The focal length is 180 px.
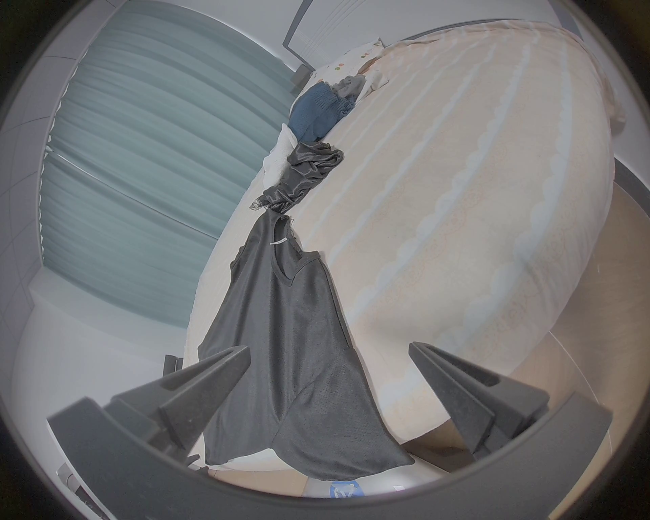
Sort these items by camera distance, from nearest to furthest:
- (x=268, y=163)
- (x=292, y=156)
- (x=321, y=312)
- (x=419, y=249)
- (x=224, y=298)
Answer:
(x=419, y=249) → (x=321, y=312) → (x=292, y=156) → (x=268, y=163) → (x=224, y=298)

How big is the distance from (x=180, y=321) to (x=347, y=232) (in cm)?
287.5

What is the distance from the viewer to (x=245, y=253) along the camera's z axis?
0.450m

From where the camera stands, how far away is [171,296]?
1.732 metres

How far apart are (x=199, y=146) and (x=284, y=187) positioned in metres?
1.456

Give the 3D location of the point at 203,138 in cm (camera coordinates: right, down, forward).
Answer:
(-101.5, -101.7, 109.6)

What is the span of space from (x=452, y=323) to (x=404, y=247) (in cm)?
7.8

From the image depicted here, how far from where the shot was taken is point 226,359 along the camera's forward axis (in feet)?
0.232

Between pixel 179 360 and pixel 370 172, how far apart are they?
9.351ft

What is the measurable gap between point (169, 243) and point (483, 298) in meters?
2.172

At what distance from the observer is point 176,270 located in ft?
5.267

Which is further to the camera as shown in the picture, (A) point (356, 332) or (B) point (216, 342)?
(B) point (216, 342)

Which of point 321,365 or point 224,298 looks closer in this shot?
point 321,365

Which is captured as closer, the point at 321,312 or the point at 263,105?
the point at 321,312

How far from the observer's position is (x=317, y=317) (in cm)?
18.9

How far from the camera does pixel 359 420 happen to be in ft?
0.356

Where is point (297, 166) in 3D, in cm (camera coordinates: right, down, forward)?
(-5.7, -19.2, 33.1)

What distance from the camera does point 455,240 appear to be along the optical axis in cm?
12.0

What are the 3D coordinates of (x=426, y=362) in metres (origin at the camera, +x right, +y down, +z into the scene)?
(0.048, 0.048, 0.068)

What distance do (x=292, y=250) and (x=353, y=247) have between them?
0.387ft

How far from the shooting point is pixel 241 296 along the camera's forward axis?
37.7cm

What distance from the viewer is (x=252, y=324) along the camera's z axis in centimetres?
29.8

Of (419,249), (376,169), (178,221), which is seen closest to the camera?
(419,249)
